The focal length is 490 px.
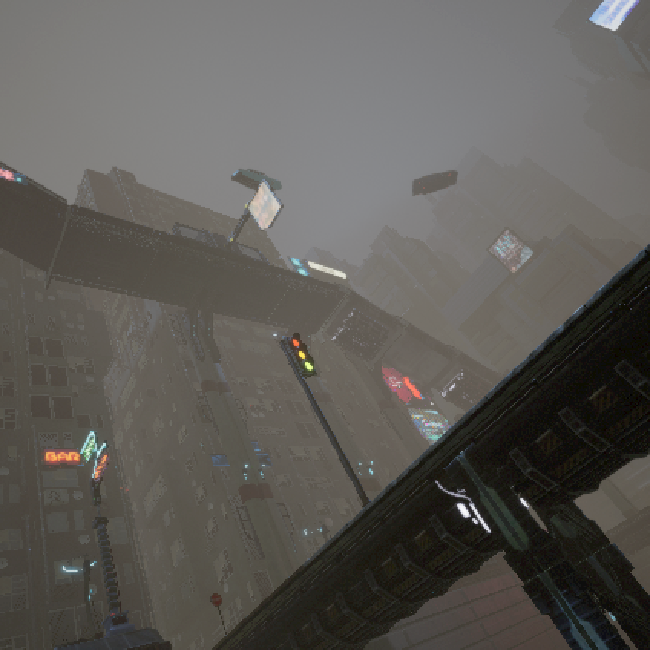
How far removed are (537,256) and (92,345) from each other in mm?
64205

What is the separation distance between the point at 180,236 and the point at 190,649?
32566mm

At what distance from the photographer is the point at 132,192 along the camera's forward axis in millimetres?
64638

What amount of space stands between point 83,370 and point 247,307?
47.4 ft

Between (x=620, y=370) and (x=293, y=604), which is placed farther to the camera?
(x=293, y=604)

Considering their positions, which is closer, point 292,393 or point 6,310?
point 6,310

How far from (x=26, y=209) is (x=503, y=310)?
68.5 m

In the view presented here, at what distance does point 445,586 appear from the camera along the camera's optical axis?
13183mm

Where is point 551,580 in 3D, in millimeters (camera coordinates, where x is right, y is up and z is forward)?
(4604, -5255, 9873)

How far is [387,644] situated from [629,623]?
602 inches

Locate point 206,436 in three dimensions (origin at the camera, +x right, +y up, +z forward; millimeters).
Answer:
(-9735, -9137, 38721)

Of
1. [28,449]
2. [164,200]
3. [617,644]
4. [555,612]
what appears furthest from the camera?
[164,200]

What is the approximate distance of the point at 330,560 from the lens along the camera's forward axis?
13.9m

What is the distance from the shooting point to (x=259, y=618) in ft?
50.1

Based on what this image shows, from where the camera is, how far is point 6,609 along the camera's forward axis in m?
23.5

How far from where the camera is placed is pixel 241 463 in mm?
31159

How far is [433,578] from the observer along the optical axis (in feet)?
38.8

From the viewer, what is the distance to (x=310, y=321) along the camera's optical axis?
46.6 metres

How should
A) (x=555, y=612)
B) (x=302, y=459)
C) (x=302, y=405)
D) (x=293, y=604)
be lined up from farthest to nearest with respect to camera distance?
1. (x=302, y=405)
2. (x=302, y=459)
3. (x=293, y=604)
4. (x=555, y=612)

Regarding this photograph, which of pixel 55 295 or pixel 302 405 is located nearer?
pixel 55 295

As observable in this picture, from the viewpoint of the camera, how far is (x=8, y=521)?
26.7 m

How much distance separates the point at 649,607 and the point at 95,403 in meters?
36.3

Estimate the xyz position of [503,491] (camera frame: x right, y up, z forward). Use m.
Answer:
(3.99, -3.78, 10.97)
